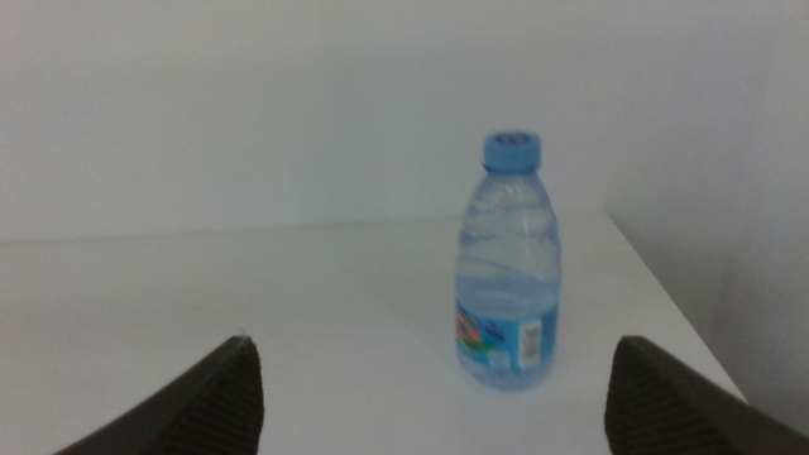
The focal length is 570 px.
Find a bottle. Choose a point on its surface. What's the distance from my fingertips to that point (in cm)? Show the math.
Where the fingertips would meet: pixel (431, 385), depth ≈ 11.9 cm
Bottle: pixel (510, 252), depth ≈ 32.3 cm
Forward = object depth - fingertip depth = 32.3 - 11.9 = 20.4 cm
Right of the fingertips ≈ 5.7 cm
Down from the fingertips ≈ -2.0 cm
Total distance = √(forward² + right² + down²) = √(20.4² + 5.7² + (-2.0)²) = 21.3 cm
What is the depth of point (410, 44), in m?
0.515
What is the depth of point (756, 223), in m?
0.563
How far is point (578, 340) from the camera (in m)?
0.412
